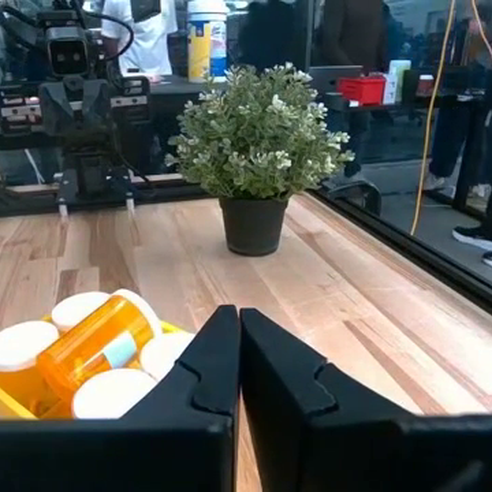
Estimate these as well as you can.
If the photo were rotated 180 degrees, which side of the orange pill bottle @ (94, 349) would the white cap @ (12, 349) be on, left or right?
[a] left
[b] right

[b]

Suppose the camera faces due south. Is the orange pill bottle @ (94, 349) on the east or west side of the white cap @ (12, 349)?
[a] east
[b] west

[b]

Would turning the camera to the right make the yellow basket @ (25, 388) drift toward the edge of the frame?
[a] no
[b] yes

[b]

